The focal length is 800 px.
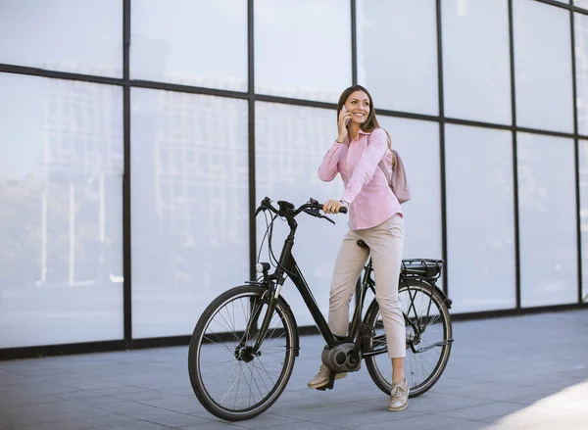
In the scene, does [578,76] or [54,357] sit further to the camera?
[578,76]

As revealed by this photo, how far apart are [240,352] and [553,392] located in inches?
87.0

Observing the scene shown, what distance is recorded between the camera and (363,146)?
4734 mm

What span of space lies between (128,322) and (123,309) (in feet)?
0.47

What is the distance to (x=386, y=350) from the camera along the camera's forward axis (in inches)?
189

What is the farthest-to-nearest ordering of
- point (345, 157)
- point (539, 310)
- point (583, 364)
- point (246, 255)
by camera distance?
point (539, 310) → point (246, 255) → point (583, 364) → point (345, 157)

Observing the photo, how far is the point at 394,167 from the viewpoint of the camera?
16.0ft

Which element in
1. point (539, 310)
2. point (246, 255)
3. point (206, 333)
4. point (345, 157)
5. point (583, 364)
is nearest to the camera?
point (206, 333)

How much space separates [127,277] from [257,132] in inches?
85.4

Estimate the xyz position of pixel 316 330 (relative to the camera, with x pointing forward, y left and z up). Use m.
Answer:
(9.06, -0.25, -1.32)

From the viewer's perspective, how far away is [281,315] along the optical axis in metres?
4.38

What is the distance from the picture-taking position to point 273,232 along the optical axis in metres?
8.60

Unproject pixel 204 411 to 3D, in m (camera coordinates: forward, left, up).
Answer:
(4.57, 0.51, -1.13)

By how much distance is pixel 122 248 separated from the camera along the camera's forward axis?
772cm

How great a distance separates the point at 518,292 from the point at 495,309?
56 cm

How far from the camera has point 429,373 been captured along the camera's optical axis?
5.19 m

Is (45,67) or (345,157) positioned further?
(45,67)

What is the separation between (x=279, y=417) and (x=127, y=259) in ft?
12.2

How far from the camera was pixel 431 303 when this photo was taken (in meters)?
5.11

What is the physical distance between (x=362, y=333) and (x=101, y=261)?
3.68m

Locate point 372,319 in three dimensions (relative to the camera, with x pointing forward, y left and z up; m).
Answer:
(4.77, -0.47, -0.63)

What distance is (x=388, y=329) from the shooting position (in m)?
4.68
